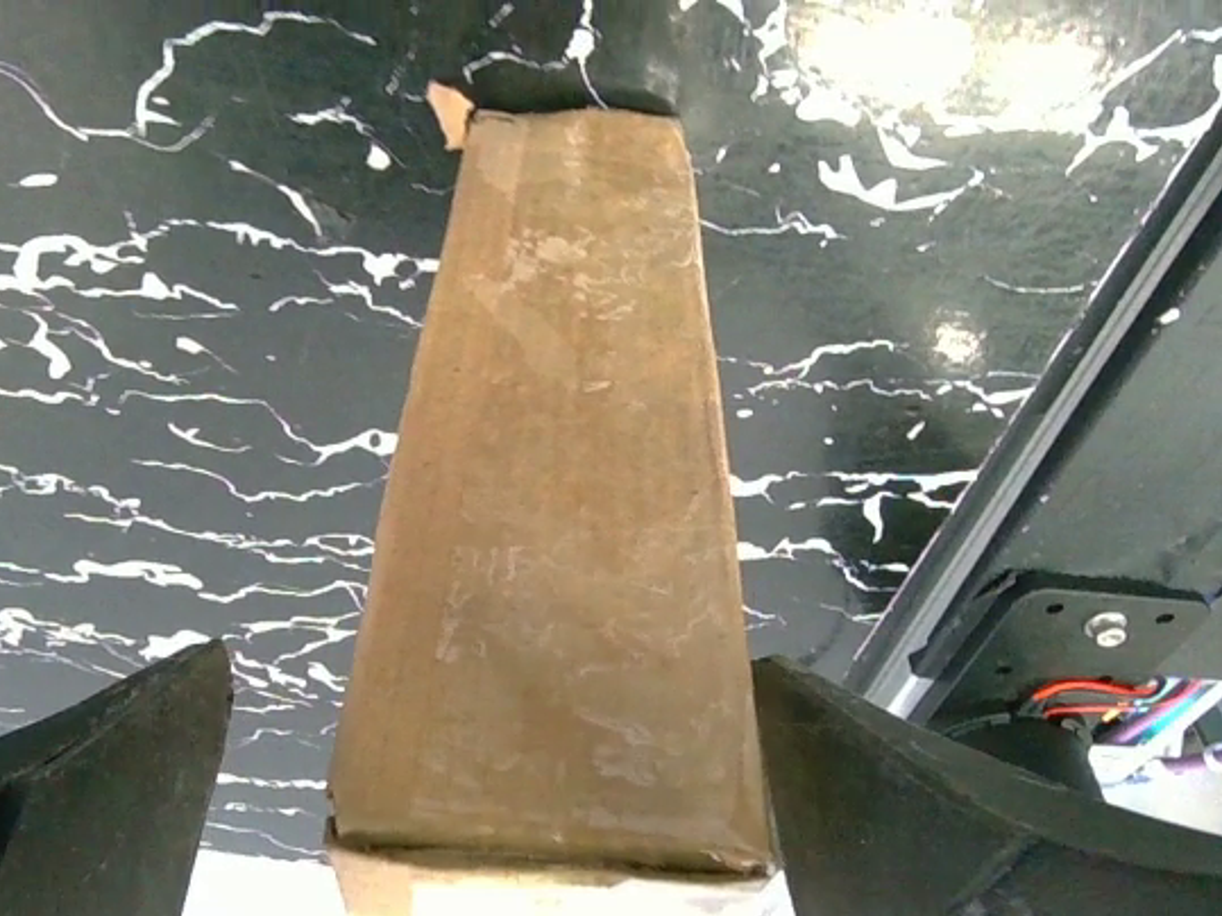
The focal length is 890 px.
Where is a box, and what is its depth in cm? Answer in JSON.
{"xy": [547, 776], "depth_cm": 10.0}
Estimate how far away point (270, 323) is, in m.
0.27
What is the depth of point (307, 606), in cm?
37.4
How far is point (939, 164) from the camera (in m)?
0.22
